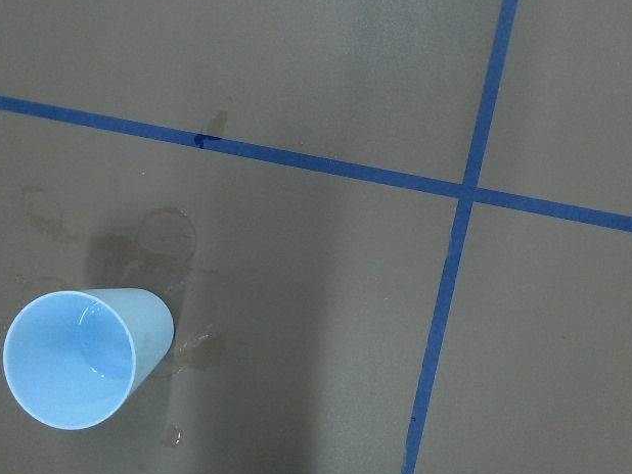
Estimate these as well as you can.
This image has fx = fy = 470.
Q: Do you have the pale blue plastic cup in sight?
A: yes
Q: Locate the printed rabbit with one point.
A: no printed rabbit in view
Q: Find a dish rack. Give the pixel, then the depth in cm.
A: can't see any dish rack
